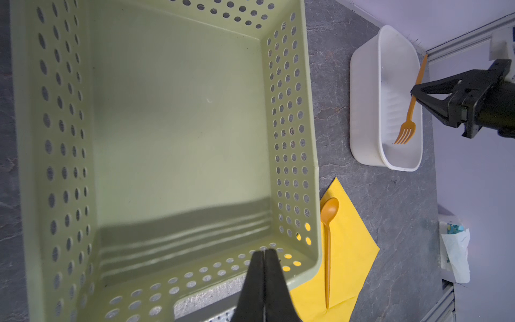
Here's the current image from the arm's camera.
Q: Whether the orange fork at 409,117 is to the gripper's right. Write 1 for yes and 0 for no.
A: 1
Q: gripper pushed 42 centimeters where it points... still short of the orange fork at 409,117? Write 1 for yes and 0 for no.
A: 0
